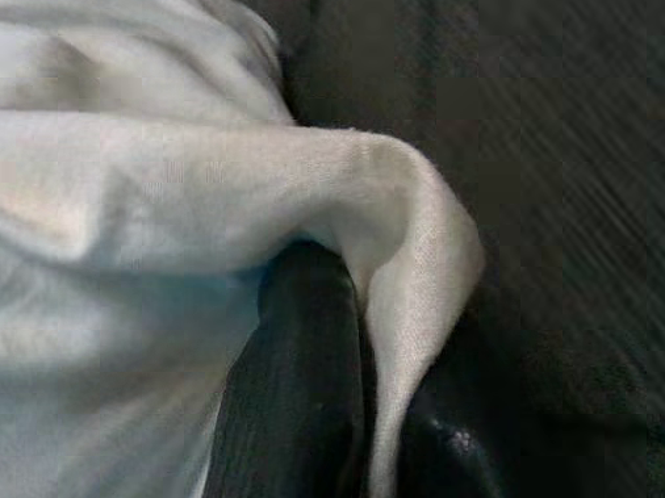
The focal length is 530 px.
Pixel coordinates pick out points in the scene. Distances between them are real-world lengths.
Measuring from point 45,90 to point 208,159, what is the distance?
1.92 inches

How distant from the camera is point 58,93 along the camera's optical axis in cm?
9.8

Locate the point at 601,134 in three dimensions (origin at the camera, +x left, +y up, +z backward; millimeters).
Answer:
(-50, 21, -100)

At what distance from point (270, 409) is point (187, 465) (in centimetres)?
3.5

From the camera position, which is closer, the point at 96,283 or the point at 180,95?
the point at 96,283

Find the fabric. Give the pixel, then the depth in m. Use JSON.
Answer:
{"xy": [153, 199], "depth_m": 0.072}

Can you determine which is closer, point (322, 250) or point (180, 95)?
point (322, 250)

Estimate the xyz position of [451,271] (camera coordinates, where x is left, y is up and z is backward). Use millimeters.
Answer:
(-14, -3, -65)

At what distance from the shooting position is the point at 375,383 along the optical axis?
6.5 cm

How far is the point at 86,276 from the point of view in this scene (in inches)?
3.08

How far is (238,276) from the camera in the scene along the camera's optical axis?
0.08 metres

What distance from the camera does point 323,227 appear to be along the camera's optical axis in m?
0.07

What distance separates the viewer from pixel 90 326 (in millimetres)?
79

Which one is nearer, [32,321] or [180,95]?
[32,321]

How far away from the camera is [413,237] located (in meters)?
0.07

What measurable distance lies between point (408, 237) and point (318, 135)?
1.9cm

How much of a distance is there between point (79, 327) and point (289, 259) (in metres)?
0.03

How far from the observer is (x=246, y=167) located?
0.235 ft
